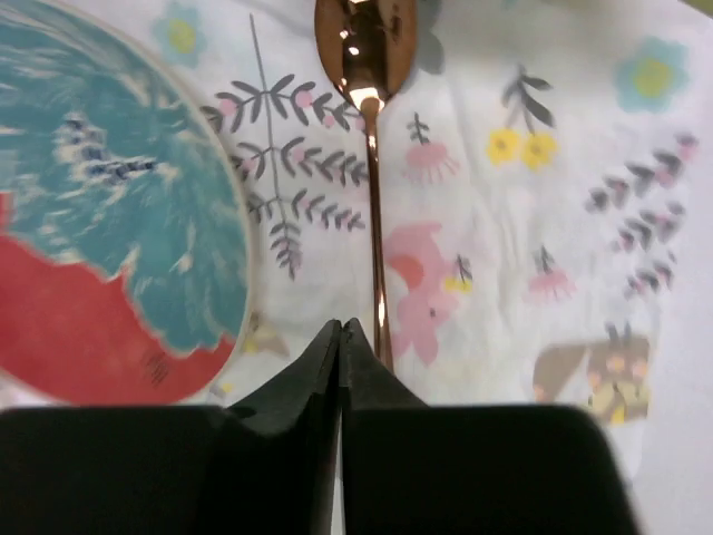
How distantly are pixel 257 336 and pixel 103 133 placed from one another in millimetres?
125

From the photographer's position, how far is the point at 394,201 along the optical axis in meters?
0.20

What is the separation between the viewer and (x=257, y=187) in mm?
209

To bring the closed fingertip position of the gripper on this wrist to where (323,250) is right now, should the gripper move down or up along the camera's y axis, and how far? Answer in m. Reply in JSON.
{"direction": "up", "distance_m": 0.029}

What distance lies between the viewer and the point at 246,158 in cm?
20.5

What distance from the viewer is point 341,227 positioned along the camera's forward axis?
0.21 meters

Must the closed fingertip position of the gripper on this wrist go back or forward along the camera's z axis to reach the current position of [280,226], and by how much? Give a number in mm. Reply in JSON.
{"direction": "forward", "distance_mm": 66}

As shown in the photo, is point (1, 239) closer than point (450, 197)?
No

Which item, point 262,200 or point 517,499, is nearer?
point 517,499

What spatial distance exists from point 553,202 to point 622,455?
14.6 centimetres

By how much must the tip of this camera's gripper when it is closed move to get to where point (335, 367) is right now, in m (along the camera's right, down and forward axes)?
(0.000, 0.003, -0.047)

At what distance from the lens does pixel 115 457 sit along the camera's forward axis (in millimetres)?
31

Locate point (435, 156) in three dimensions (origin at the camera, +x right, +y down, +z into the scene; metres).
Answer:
(0.033, -0.049, 0.191)

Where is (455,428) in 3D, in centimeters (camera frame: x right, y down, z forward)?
(0.7, 1.2, 3.2)

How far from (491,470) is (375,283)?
0.19m

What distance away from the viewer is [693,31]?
0.523 ft

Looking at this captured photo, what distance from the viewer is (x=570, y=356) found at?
216 mm

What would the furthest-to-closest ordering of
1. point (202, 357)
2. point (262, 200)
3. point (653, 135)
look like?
point (202, 357), point (262, 200), point (653, 135)

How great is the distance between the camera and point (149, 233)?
221mm

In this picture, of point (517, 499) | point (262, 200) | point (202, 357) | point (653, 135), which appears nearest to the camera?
point (517, 499)

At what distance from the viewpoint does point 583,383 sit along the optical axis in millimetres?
220

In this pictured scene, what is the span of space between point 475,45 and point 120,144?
16.4cm

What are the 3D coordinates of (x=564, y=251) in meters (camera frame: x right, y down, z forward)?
(0.092, -0.009, 0.197)

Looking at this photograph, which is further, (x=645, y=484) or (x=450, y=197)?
(x=645, y=484)

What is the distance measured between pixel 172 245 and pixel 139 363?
7.7cm

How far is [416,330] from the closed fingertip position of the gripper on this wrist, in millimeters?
83

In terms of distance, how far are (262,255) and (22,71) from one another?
0.443ft
